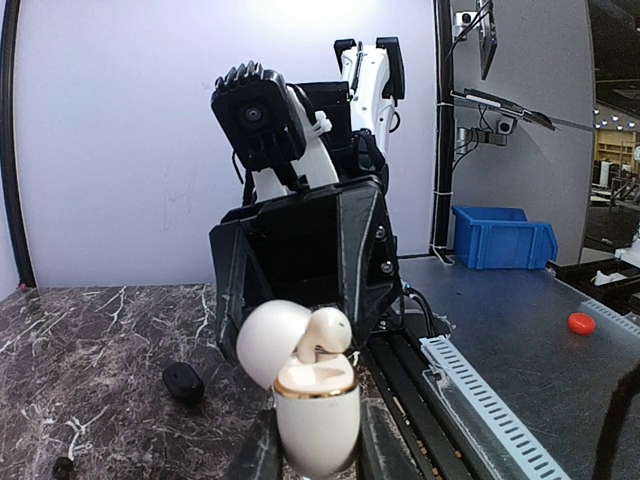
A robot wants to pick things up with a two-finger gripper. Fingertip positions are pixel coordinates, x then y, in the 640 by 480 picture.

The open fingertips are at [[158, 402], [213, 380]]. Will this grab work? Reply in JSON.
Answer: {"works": true}

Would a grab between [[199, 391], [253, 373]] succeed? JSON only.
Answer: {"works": false, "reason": "finger_hits_object"}

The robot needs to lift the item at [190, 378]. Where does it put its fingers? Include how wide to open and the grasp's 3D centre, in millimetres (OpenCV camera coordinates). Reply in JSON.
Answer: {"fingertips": [[161, 397], [206, 379]], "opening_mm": 59, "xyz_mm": [-145, 167, 348]}

